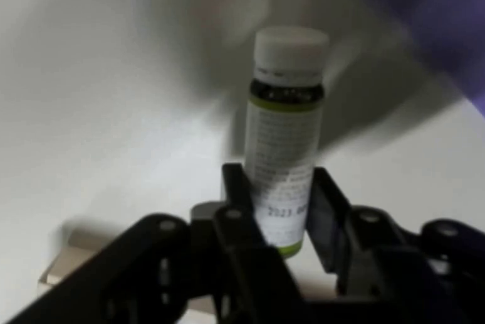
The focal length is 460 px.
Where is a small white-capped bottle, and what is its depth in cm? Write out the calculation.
Location: (283, 136)
Endpoints: (245, 137), (318, 145)
Span in pixels = √((318 - 245)² + (145 - 137)²) = 73 px
True span ≈ 2.4 cm
Distance from the camera = focal length · true span / span in pixels = 460 · 2.4 / 73 = 15.1 cm
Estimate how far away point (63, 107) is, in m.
0.189
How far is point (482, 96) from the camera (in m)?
0.173
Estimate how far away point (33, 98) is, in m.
0.188
